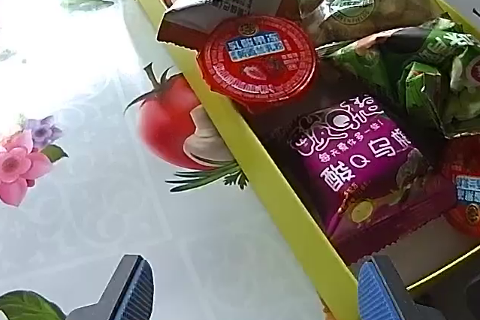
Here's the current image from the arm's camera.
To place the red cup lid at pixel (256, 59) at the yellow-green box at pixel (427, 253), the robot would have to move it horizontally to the right in the image.
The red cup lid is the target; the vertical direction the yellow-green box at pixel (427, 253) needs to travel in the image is up.
